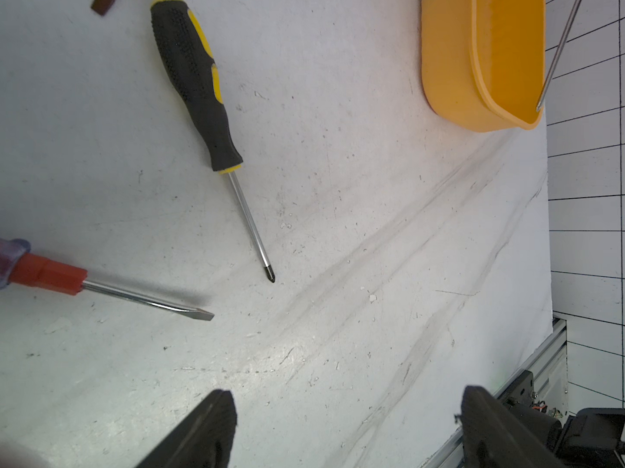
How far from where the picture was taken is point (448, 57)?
0.842 ft

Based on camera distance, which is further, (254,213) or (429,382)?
(429,382)

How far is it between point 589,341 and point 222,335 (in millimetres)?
685

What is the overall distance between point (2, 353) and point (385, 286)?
24.0 cm

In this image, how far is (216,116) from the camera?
16.7cm

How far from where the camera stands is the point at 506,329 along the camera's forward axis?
41.4cm

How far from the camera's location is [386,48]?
26.3 cm

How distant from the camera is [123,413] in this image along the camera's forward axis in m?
0.16

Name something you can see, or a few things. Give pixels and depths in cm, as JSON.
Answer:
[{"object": "short black-and-yellow screwdriver", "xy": [197, 85], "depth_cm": 15.9}]

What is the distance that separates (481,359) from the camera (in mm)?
373

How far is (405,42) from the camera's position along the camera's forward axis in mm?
277

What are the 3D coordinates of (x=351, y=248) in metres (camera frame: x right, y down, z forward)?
(0.035, 0.012, 0.245)

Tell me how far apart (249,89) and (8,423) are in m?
0.20

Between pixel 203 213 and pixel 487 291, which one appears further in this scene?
pixel 487 291

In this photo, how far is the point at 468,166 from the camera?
34.6cm

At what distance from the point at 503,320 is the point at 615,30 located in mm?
495

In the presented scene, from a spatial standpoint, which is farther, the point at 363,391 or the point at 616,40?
the point at 616,40

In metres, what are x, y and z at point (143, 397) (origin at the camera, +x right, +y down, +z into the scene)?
(-0.090, 0.083, 0.167)
